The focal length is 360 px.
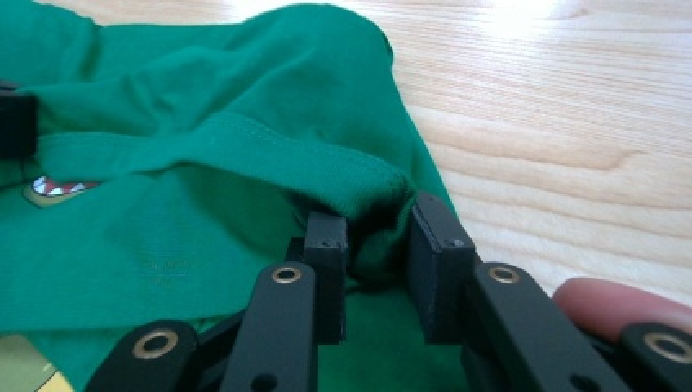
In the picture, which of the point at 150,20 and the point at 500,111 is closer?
the point at 500,111

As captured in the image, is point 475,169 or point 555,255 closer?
point 555,255

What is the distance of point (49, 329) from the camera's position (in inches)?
3.65

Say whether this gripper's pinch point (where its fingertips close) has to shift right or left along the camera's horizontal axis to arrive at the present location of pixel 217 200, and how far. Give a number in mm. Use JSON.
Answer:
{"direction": "left", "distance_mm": 49}

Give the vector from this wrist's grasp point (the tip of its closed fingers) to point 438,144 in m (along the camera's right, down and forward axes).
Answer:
(0.029, -0.029, 0.031)

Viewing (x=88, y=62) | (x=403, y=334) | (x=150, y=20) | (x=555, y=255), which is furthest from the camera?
(x=150, y=20)

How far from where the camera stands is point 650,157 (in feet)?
0.435

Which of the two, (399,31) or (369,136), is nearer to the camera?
(369,136)

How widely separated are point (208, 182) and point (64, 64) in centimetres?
13.1

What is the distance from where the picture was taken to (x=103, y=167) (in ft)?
0.429

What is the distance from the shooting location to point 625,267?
0.111 m

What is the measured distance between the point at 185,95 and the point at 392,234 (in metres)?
0.116

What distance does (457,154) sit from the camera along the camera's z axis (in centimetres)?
14.0

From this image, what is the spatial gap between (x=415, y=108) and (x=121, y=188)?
0.119m

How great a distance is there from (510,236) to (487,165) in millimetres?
30

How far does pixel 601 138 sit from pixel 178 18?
23.0cm

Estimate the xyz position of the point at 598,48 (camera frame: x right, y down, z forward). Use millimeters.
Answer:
(122, -72, 169)

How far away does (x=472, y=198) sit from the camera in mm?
129

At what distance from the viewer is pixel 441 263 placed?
0.233 feet

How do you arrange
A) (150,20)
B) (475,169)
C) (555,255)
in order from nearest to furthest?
(555,255), (475,169), (150,20)

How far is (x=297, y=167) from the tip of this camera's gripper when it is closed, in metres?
0.035

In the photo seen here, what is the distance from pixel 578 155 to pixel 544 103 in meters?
0.030

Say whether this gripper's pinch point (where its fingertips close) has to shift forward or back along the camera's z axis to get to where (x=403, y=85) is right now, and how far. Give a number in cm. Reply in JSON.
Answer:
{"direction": "forward", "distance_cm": 5.2}

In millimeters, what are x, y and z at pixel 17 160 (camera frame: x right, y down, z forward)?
(-116, -13, 125)

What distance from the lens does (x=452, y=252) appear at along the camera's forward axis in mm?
70

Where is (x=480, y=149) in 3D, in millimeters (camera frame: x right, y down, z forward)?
(54, -19, 141)

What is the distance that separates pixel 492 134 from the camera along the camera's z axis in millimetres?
145
